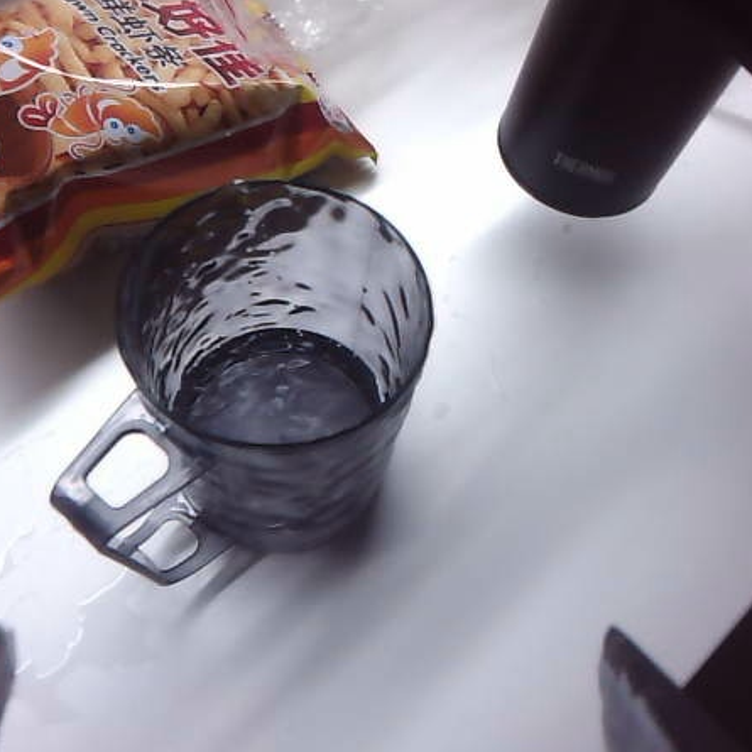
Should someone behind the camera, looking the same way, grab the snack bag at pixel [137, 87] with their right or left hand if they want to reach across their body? Right.
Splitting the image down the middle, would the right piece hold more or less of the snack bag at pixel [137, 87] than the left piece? Less.
